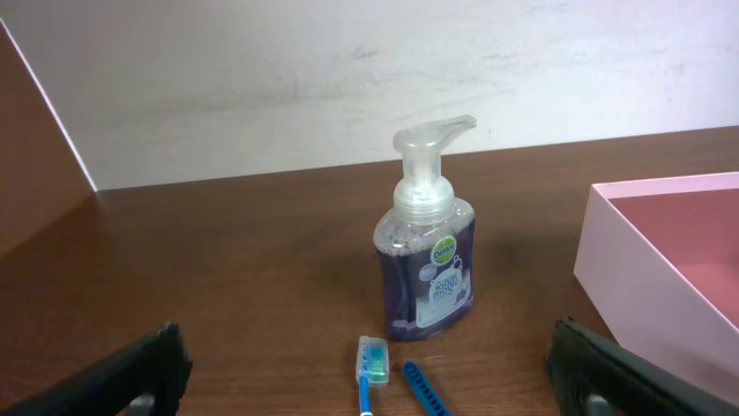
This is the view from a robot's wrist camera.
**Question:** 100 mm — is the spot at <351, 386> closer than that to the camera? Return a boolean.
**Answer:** False

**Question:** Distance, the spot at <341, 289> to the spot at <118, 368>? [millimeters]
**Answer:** 304 mm.

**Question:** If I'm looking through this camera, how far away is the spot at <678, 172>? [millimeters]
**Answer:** 481 mm.

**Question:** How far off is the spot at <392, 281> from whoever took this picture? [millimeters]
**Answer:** 274 mm.

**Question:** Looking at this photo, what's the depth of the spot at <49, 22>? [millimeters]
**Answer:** 550 mm.

